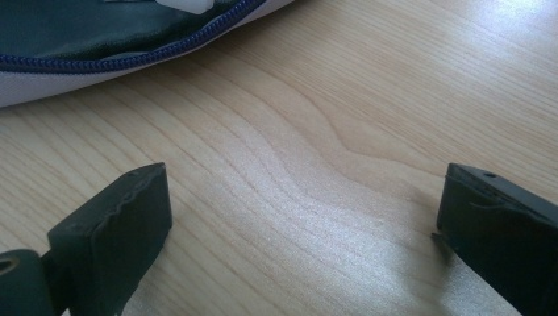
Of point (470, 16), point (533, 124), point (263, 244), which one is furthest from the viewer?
point (470, 16)

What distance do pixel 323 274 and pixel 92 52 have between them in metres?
0.127

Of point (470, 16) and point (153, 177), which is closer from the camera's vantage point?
point (153, 177)

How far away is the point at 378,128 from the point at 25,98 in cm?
13.9

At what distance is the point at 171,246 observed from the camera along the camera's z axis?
3.70 inches

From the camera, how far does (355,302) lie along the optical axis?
86 mm

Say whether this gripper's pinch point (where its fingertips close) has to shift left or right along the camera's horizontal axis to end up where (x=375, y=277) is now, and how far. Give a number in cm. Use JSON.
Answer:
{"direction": "right", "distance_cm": 2.2}

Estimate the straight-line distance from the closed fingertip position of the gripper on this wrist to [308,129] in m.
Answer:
0.018

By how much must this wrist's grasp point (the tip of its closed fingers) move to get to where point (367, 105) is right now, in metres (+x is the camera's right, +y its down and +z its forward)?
(0.029, -0.028, 0.007)

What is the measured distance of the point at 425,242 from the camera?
0.310 ft

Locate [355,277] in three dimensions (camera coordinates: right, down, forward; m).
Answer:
(0.024, 0.038, 0.090)

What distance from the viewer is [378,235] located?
9.6cm

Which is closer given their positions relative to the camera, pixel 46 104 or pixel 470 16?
pixel 46 104

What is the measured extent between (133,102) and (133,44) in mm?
25

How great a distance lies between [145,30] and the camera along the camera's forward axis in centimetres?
12.7

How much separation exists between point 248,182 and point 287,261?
0.101 feet

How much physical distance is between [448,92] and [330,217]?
0.078m

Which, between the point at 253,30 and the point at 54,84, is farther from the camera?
the point at 253,30

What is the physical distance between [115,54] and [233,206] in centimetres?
8.3

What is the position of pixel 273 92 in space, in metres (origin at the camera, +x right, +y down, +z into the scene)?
(-0.002, -0.028, 0.123)

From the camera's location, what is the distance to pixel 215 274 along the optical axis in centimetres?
9.0

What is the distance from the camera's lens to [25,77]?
0.091 meters

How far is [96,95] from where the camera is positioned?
12.3cm

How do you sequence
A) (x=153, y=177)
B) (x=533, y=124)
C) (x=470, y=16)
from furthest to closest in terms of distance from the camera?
(x=470, y=16) → (x=533, y=124) → (x=153, y=177)

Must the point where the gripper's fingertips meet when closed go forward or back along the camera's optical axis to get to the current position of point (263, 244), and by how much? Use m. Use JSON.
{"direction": "back", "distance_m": 0.018}

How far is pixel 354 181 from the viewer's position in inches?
4.11

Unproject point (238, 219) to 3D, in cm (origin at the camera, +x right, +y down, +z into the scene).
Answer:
(-1.4, 2.1, 9.8)
